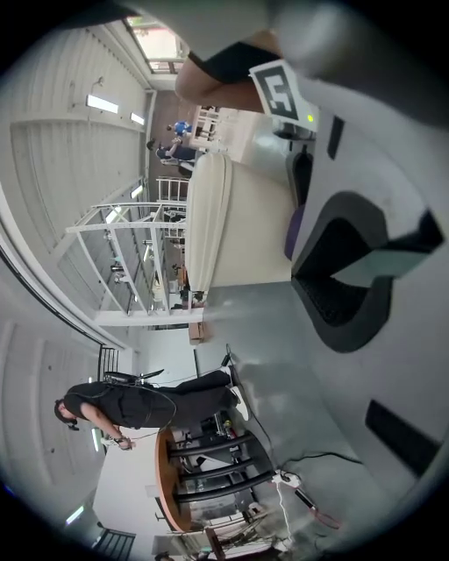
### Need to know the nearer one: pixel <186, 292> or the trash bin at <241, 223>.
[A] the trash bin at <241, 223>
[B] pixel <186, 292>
[A]

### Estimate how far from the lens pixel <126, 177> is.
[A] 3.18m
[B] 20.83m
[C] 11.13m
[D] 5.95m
[A]

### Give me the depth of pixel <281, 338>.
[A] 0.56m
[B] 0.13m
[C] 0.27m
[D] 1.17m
[A]

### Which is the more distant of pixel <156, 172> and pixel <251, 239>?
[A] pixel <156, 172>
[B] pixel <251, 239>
[A]

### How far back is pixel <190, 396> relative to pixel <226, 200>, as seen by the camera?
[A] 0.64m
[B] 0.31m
[A]

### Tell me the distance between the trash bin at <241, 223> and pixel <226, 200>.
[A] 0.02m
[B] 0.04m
[B]

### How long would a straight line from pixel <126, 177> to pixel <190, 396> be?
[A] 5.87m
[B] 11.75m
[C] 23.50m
[A]

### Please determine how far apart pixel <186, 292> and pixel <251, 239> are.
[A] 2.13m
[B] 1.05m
[A]

